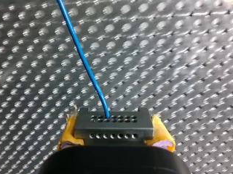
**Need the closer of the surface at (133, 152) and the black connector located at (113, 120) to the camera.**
the surface at (133, 152)

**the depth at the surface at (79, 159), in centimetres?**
about 7.6 centimetres

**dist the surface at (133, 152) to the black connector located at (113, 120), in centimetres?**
about 3.9 centimetres

